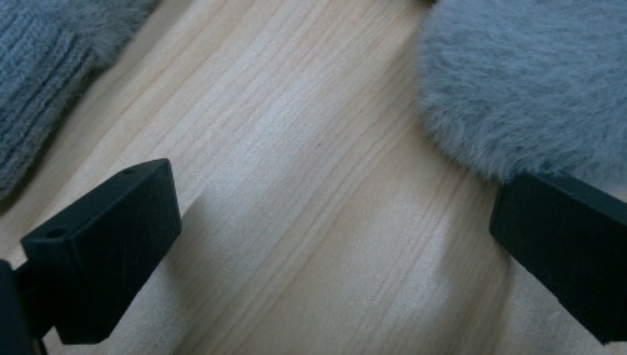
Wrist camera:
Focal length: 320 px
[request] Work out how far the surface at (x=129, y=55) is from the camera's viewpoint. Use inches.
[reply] 4.7
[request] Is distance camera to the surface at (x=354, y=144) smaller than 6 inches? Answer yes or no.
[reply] yes
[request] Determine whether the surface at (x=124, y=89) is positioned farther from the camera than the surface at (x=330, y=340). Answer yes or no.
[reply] yes
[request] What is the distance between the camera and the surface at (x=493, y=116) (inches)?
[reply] 3.1
